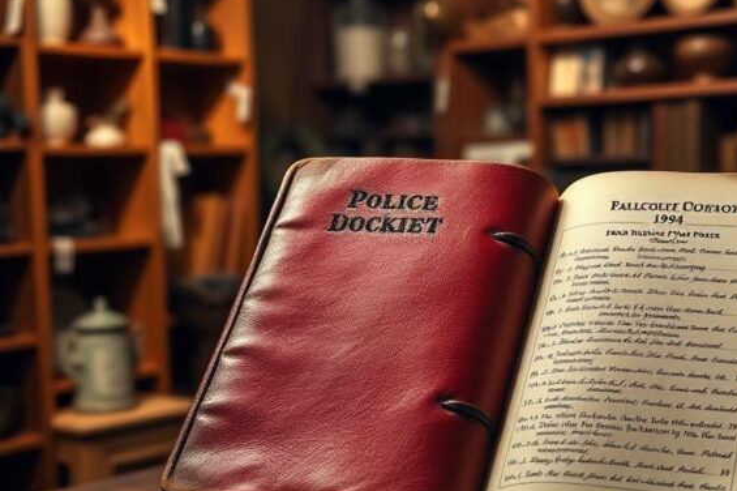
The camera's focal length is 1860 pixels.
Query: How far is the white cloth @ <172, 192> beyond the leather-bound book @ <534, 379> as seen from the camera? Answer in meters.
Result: 1.87 m
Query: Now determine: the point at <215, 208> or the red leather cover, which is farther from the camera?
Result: the point at <215, 208>
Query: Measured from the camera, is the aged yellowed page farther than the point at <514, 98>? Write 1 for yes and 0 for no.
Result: 0
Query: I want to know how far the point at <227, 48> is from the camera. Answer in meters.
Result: 3.16 m
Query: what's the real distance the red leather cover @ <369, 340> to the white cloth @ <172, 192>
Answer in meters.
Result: 1.92 m
